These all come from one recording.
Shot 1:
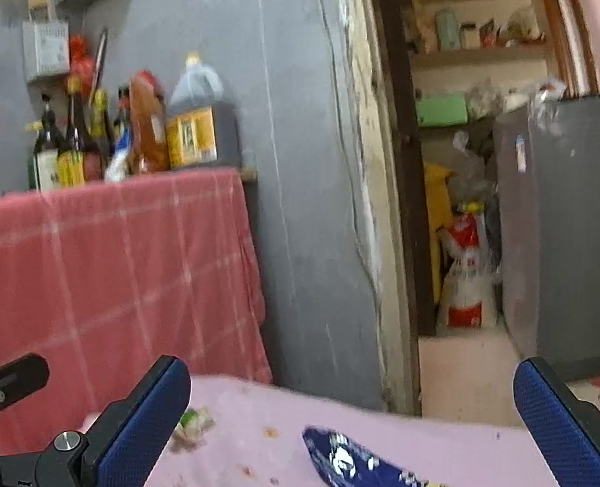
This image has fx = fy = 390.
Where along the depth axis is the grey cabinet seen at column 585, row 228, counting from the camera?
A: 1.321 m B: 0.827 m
B
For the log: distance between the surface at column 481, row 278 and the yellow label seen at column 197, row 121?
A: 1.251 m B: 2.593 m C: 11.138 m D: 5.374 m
A
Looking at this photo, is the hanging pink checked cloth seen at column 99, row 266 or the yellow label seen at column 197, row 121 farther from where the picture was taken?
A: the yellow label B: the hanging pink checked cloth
A
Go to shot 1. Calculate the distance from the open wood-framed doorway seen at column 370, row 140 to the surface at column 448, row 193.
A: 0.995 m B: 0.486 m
A
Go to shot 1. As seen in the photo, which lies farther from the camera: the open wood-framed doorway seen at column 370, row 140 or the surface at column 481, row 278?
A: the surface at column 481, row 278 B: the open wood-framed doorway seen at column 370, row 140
A
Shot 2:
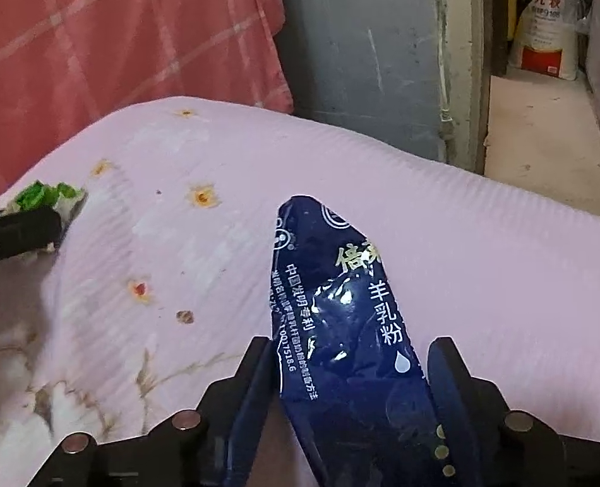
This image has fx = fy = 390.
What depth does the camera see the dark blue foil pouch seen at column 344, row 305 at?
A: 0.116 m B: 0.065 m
A
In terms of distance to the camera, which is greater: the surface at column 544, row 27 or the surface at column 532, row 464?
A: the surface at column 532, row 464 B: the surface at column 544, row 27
B
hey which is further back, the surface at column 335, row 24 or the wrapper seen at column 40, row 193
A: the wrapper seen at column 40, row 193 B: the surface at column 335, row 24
B
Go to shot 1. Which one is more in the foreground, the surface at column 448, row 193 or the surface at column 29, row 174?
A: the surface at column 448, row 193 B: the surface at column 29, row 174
B
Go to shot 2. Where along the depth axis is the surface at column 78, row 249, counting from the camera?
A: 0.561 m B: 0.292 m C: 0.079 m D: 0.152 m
D
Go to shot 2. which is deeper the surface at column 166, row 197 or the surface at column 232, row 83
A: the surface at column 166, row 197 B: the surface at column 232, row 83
B
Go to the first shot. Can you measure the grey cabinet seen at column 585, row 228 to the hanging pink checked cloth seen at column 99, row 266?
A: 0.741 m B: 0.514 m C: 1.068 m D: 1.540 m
C
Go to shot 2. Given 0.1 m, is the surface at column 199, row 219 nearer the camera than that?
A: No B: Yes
A
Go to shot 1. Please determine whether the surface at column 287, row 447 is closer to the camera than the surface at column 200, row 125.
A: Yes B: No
A
